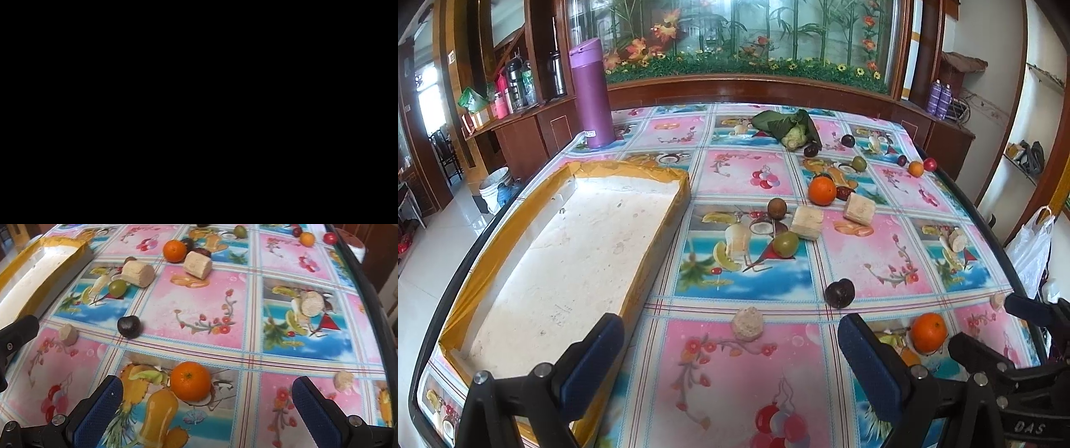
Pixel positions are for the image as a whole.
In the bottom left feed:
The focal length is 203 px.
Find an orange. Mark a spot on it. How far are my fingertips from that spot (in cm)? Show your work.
Where the fingertips would meet: at (208, 373), depth ≈ 12.9 cm
Orange: at (191, 381), depth ≈ 15.8 cm
Forward = object depth - fingertip depth = 15.8 - 12.9 = 2.9 cm
Right of the fingertips ≈ -1.3 cm
Down from the fingertips ≈ 1.5 cm
Total distance = √(forward² + right² + down²) = √(2.9² + (-1.3)² + 1.5²) = 3.5 cm
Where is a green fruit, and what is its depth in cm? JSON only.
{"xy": [117, 288], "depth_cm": 24.5}
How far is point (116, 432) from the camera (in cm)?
14.7
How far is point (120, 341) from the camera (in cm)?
21.2
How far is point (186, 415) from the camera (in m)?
0.16
